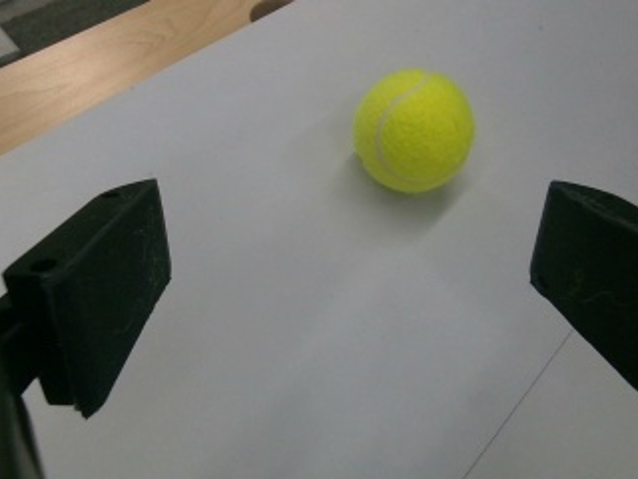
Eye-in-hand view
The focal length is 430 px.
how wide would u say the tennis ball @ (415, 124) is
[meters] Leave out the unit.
0.062
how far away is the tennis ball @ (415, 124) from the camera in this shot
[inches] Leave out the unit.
8.4
